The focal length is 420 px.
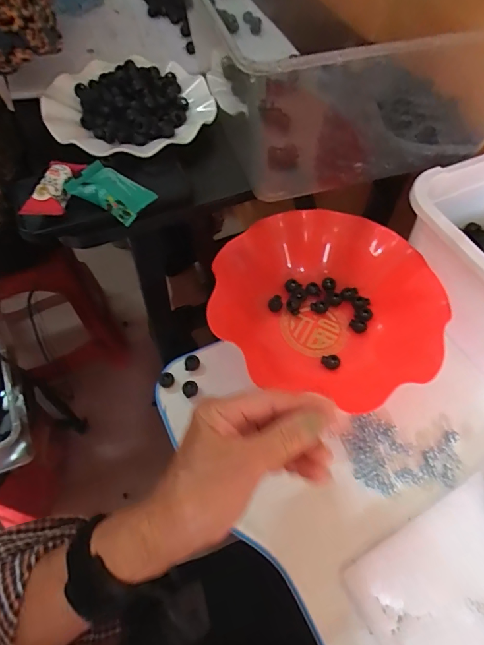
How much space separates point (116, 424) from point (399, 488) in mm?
841

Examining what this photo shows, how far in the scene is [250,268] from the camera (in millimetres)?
462

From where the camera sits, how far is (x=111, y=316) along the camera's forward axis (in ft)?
4.22

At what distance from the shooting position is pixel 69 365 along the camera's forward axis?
104.2 centimetres

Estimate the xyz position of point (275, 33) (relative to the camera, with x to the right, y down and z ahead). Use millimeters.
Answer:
(47, -407, 595)

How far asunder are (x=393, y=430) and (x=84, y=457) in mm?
876

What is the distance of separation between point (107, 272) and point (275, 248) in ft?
2.90

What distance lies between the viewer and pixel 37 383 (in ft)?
3.33

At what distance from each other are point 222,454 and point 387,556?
0.18 meters

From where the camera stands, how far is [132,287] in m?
1.30

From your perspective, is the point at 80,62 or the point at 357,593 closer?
the point at 357,593

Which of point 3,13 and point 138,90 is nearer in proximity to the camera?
point 3,13

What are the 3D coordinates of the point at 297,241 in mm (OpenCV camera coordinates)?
(64, -93, 488)

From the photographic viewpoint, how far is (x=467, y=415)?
1.363ft

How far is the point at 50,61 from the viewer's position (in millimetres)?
485

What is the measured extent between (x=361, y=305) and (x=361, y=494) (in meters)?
0.20

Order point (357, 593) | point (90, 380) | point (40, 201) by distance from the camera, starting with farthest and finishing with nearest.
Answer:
1. point (90, 380)
2. point (40, 201)
3. point (357, 593)

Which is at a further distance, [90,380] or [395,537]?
[90,380]

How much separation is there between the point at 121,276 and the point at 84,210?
889 mm

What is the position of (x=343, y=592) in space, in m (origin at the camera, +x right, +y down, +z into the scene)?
(0.079, 0.211, 0.330)

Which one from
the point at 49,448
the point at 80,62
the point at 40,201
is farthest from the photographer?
the point at 49,448

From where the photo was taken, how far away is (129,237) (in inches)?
16.29

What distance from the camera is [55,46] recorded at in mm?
486
